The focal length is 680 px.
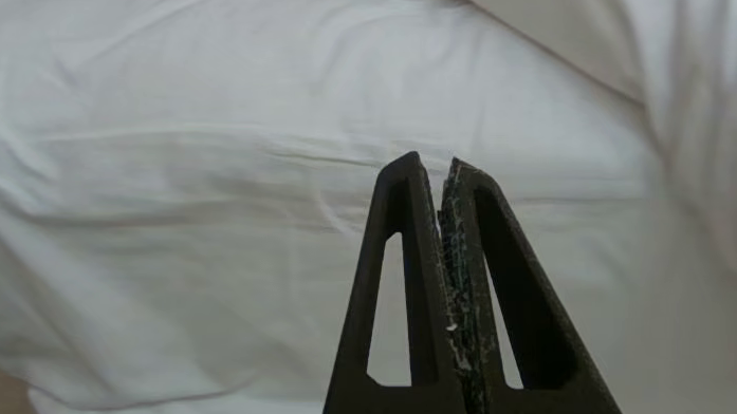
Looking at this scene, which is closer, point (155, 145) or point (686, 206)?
point (686, 206)

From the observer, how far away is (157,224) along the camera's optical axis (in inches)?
16.82

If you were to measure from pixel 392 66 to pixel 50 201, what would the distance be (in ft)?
0.74

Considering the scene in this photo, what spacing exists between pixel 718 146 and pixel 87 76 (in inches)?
14.34

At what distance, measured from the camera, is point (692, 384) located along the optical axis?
0.43 metres

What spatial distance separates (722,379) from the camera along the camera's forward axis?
430 mm

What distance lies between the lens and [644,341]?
42.4 cm

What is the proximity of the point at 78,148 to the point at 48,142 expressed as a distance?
0.067 feet

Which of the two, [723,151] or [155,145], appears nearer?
[723,151]

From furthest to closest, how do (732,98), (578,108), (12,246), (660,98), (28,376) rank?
(28,376) > (12,246) > (578,108) > (660,98) > (732,98)

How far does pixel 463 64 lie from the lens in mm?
415

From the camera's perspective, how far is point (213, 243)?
0.43m

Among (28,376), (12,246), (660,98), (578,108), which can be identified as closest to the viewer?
(660,98)

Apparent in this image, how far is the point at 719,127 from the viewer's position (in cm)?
32.1

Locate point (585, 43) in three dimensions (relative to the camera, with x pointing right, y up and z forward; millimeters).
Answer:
(120, 91, 376)

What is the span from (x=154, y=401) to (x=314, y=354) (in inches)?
5.01

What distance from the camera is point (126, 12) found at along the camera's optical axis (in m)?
0.47

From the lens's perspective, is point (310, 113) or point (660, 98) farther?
point (310, 113)

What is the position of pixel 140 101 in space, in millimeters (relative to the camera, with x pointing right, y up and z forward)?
(-138, 64, 419)

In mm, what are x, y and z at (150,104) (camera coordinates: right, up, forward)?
(-131, 62, 417)

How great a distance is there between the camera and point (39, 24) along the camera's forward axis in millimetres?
463

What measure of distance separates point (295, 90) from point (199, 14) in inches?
4.10

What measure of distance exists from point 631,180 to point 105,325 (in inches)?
13.69
